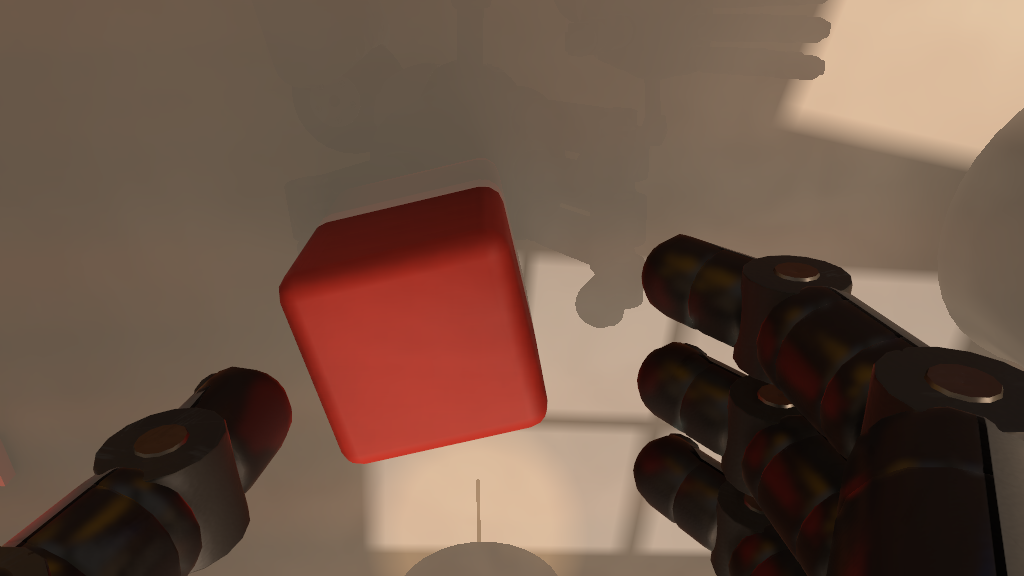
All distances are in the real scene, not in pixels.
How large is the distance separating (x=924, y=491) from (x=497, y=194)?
115 millimetres

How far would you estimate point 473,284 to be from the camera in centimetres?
13.0

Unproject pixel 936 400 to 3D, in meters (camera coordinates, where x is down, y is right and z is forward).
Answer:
(0.012, 0.045, 0.070)

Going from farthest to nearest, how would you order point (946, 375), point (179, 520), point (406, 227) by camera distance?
point (406, 227), point (179, 520), point (946, 375)

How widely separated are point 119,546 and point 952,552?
0.096 m

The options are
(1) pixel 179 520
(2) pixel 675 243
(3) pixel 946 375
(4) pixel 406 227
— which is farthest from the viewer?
(4) pixel 406 227

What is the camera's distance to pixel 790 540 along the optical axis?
96 millimetres

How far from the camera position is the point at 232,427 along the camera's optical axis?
0.372 feet

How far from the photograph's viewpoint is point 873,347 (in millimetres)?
82

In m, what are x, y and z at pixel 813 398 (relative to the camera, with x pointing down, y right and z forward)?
(0.014, 0.039, 0.086)

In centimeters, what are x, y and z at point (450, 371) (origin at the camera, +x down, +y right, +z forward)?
(1.7, -1.3, 13.7)

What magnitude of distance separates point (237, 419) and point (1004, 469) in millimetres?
108

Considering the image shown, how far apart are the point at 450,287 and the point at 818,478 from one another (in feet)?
0.235

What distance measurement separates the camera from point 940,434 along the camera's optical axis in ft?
0.209

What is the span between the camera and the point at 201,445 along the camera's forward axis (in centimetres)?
10.4

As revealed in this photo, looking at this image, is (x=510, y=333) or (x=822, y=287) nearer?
(x=822, y=287)

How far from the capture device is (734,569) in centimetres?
11.7

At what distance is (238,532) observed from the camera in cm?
11.1

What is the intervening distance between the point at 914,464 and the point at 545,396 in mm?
90

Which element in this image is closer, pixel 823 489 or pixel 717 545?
pixel 823 489

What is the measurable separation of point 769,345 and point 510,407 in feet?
0.202

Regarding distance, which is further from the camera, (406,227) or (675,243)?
(406,227)

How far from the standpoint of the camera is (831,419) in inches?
3.24
